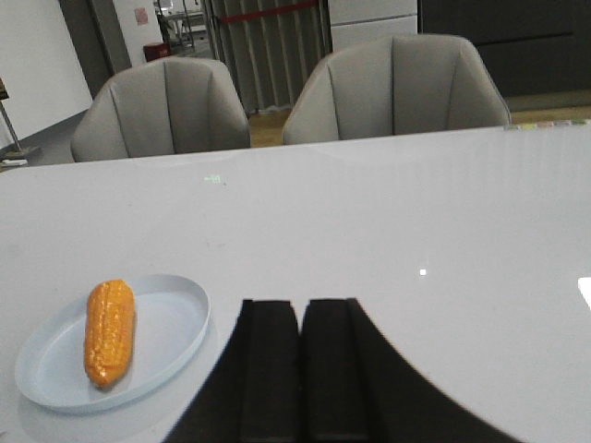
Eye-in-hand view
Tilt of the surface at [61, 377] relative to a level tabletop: 1 degree
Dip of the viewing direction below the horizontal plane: 28 degrees
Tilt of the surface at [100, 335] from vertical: 81 degrees
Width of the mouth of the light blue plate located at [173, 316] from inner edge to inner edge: 7 inches
